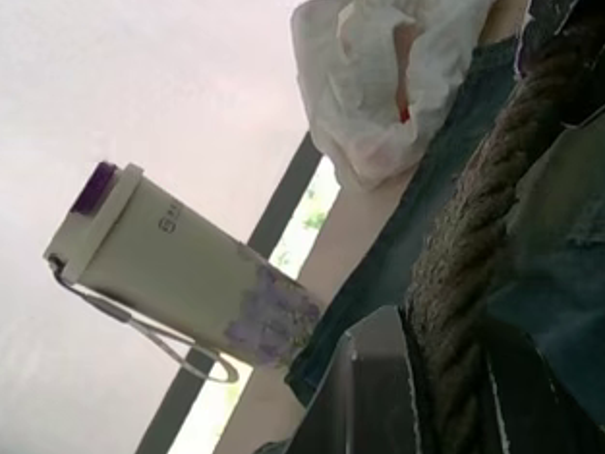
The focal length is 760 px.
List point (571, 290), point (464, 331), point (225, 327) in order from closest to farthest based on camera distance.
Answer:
point (464, 331) < point (571, 290) < point (225, 327)

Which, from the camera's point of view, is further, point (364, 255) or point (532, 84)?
point (364, 255)

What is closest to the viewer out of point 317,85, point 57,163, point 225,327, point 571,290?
point 571,290

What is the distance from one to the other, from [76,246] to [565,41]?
43.0 centimetres

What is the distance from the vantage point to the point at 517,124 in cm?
8.8

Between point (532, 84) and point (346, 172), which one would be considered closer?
point (532, 84)

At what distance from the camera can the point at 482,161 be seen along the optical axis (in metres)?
0.086

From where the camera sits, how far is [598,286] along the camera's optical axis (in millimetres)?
278

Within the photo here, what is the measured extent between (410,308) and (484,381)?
0.69 inches

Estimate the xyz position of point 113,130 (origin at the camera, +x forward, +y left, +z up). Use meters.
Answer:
(0.815, 0.196, 0.100)

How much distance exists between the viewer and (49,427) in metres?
0.728

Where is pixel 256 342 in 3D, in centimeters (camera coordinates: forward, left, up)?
(50.2, 3.0, -7.7)

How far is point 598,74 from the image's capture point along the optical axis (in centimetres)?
9.0

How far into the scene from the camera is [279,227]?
82.2 centimetres

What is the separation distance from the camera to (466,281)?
0.078m

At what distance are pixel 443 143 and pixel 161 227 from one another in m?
0.192

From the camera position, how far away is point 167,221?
49.4 cm

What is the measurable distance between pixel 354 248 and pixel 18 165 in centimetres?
40.2

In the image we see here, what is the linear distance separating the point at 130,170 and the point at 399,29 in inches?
8.73

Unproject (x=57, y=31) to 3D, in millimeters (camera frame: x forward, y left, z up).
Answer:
(829, 256, 203)

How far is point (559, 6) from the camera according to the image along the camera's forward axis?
91 millimetres

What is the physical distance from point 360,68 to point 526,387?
0.517 meters
